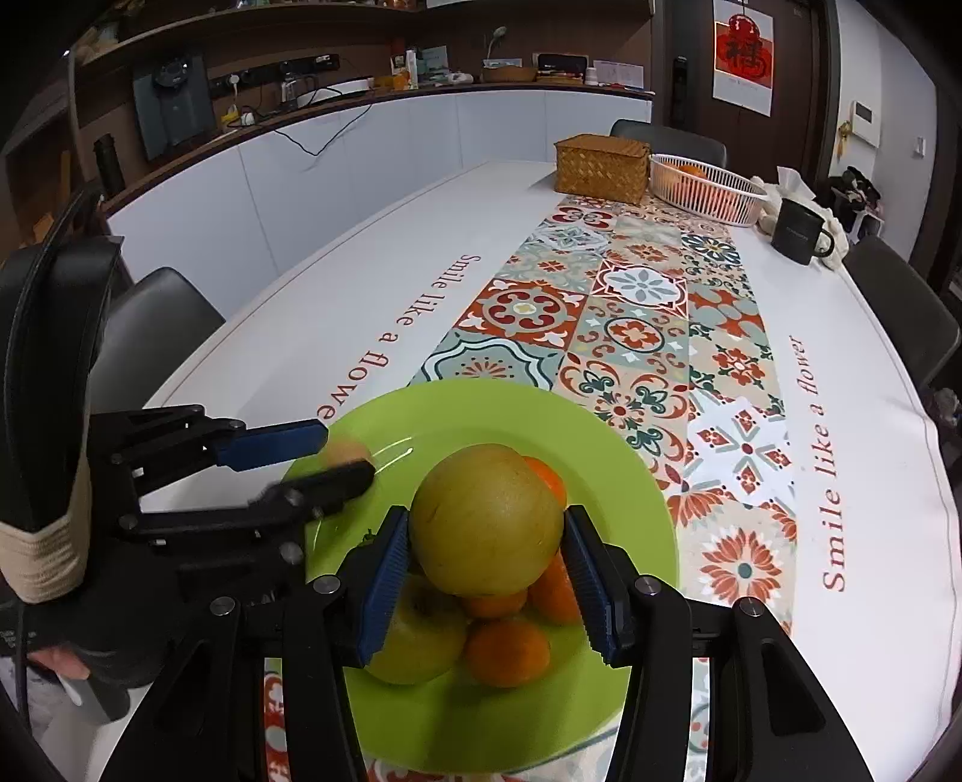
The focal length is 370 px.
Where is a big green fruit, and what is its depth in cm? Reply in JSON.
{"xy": [486, 522], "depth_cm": 9.5}
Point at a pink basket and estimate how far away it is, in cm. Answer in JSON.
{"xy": [723, 197], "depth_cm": 46.6}
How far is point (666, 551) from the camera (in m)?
0.156
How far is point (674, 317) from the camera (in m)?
0.310
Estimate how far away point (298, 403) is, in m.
0.267
